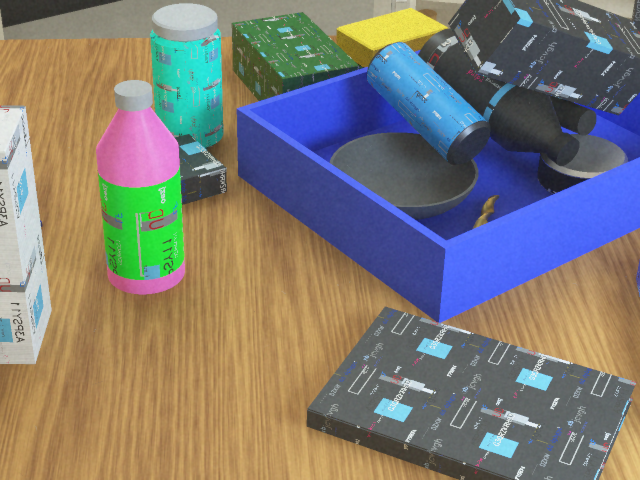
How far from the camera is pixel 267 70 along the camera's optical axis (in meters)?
1.30

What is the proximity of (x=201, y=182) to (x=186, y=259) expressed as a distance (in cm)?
10.5

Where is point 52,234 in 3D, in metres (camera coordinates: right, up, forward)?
(-0.246, 0.005, 1.120)

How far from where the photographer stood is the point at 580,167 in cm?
116.5

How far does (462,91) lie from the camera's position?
47.44 inches

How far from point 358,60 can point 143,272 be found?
0.49 m

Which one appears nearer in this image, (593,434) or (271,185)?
(593,434)

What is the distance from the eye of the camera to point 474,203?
3.851ft

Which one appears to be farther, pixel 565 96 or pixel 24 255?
pixel 565 96

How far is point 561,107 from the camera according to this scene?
1224 millimetres

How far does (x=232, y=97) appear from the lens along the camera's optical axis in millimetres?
1359

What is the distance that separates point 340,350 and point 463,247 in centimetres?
13.1

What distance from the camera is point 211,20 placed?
1.19m

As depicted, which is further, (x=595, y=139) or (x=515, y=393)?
(x=595, y=139)

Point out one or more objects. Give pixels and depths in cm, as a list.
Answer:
- bowl (407,172): 120.8 cm
- jar (188,71): 119.7 cm

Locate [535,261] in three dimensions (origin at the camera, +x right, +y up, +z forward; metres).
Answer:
(0.189, -0.019, 1.065)

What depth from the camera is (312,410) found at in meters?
0.90

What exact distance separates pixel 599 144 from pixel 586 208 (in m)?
0.15
